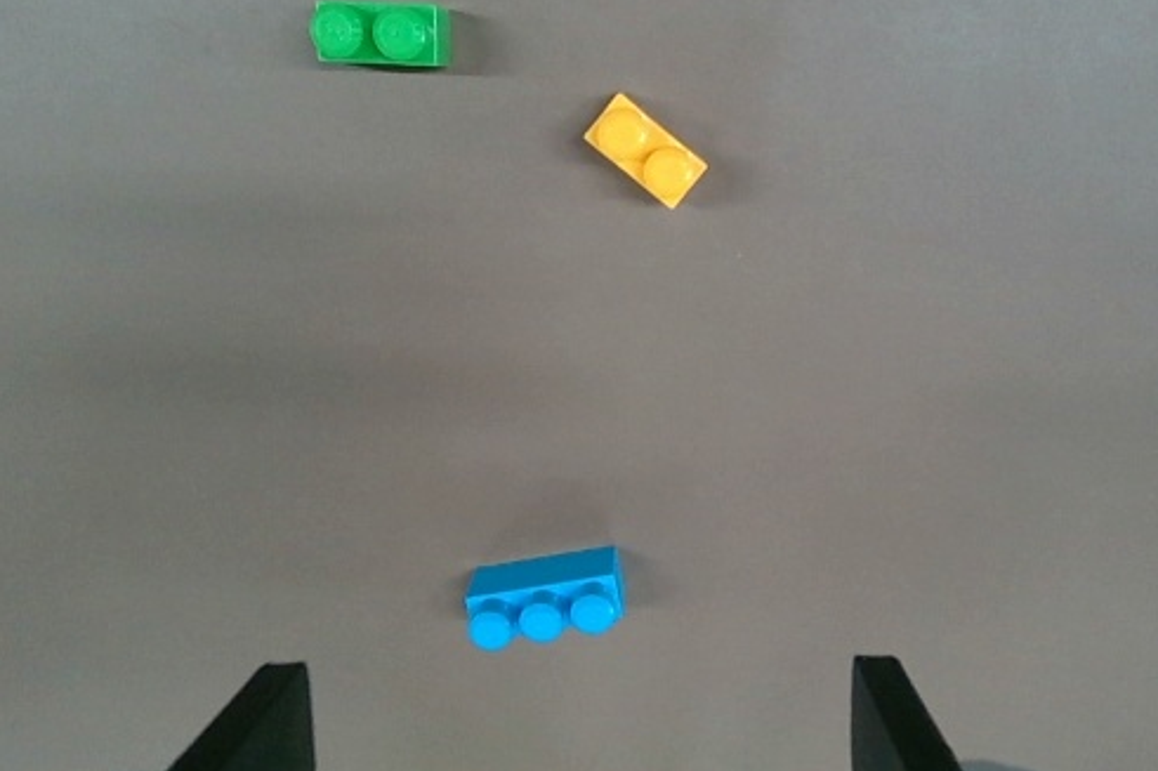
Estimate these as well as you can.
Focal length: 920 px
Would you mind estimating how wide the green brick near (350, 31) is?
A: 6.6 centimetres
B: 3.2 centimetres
B
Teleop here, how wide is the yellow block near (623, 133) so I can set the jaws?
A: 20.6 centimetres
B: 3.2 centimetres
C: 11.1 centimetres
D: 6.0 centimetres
B
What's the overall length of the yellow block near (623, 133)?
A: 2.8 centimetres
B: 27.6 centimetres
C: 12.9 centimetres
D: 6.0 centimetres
D
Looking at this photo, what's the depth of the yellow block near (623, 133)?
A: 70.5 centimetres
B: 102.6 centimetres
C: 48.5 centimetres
C
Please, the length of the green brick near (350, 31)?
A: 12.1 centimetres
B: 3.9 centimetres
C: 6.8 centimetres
C
